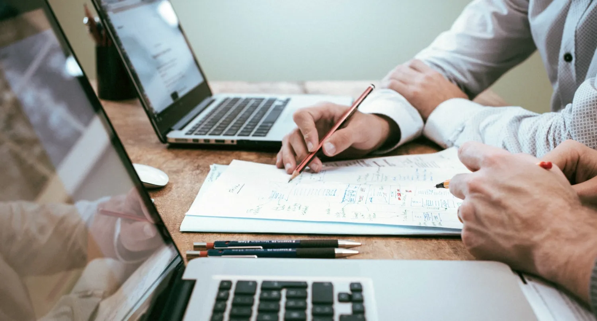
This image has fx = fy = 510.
### how long is the black pen at pixel (274,253) actually, not in the image
Use mm. Leave out the unit.
142

### From the image, estimate how long the black pencil cup at pixel (112,75) really is. Use mm. Leave out the unit.
95

### Camera distance of the laptop keyboard at pixel (285,300) (mm)? Leave out the unit.
358

